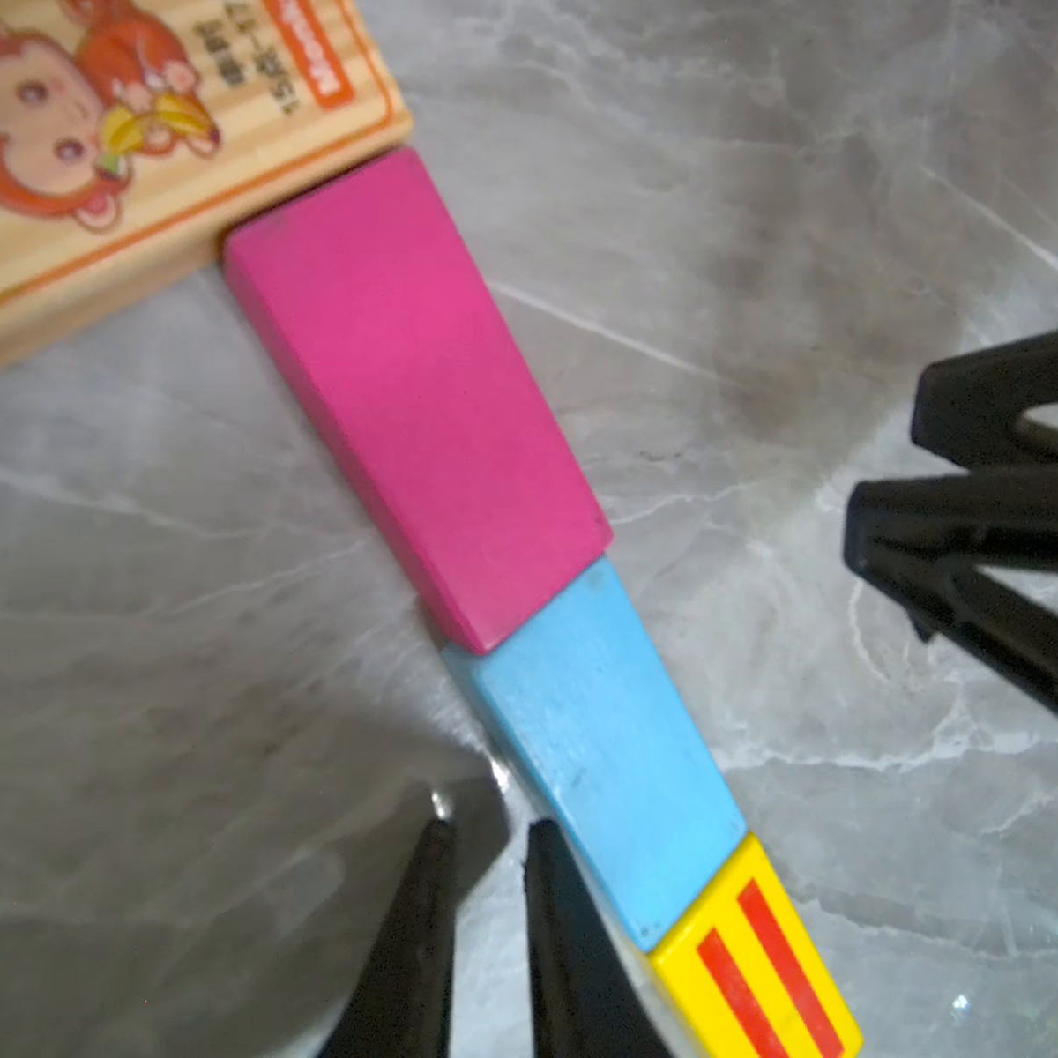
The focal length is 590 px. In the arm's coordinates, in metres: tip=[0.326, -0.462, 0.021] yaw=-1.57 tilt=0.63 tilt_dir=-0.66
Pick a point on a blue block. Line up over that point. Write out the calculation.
Blue block: at (599, 750)
Going straight down, the gripper lands at: (473, 840)
Offset right in the image ~ 0.016 m
Offset up in the image ~ 0.017 m
Image right, in the arm's axes = (cos(yaw), sin(yaw)) = (cos(-1.57), sin(-1.57)) = (0.001, -1.000)
Image up, in the arm's axes = (-sin(yaw), cos(yaw)) = (1.000, 0.001)
Move = offset right * image right + offset up * image up = 0.016 * (0.001, -1.000) + 0.017 * (1.000, 0.001) = (0.017, -0.016) m
New position = tip + move = (0.326, -0.462) + (0.017, -0.016) = (0.343, -0.478) m
Distance to move = sqrt(0.017**2 + (-0.016)**2) = 0.023 m
Lined up to begin with (within 0.02 m)? 0.023 >= 0.02, so no
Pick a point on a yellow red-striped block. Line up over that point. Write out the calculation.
Yellow red-striped block: at (755, 962)
Going straight down, the gripper lands at: (473, 840)
Offset right in the image ~ 0.049 m
Offset up in the image ~ -0.024 m
Image right, in the arm's axes = (cos(yaw), sin(yaw)) = (cos(-1.57), sin(-1.57)) = (0.001, -1.000)
Image up, in the arm's axes = (-sin(yaw), cos(yaw)) = (1.000, 0.001)
Move = offset right * image right + offset up * image up = 0.049 * (0.001, -1.000) + (-0.024) * (1.000, 0.001) = (-0.024, -0.049) m
New position = tip + move = (0.326, -0.462) + (-0.024, -0.049) = (0.302, -0.511) m
Distance to move = sqrt((-0.024)**2 + (-0.049)**2) = 0.055 m
Lined up to begin with (within 0.02 m)? 0.055 >= 0.02, so no
